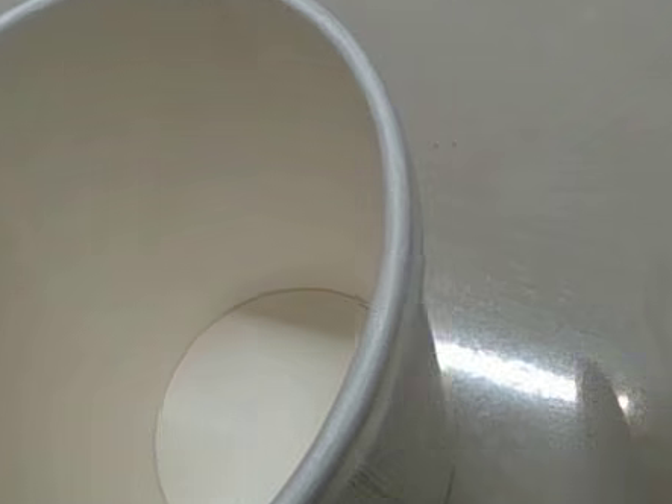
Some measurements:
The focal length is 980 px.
(1) If you stretched a string from the spot at [545, 94] straight to the spot at [446, 166], how long would it be? I need it in mm.
Solution: 25 millimeters
(2) If you stretched a string from the spot at [580, 365] straight to the spot at [141, 119], how long would it be? I need it in mm.
Solution: 93 millimeters
(3) If you stretched a string from the spot at [601, 67] straight to the spot at [481, 264], how long would it be? I need it in mm.
Solution: 49 millimeters
(4) The spot at [580, 365] is how far from the camera? I need it in mm.
Solution: 180 millimeters
